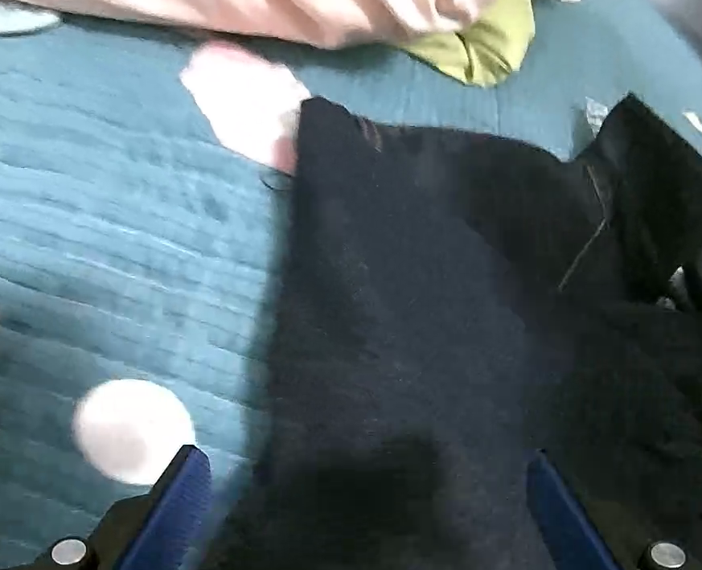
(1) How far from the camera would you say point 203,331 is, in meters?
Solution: Roughly 0.180 meters
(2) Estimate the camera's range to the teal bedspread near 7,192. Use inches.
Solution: Roughly 7.1 inches
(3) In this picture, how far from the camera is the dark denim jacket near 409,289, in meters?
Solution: Roughly 0.209 meters
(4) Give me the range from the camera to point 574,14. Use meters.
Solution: Roughly 0.478 meters
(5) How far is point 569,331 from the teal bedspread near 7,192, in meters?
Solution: Roughly 0.270 meters
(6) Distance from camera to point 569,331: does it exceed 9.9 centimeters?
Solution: Yes
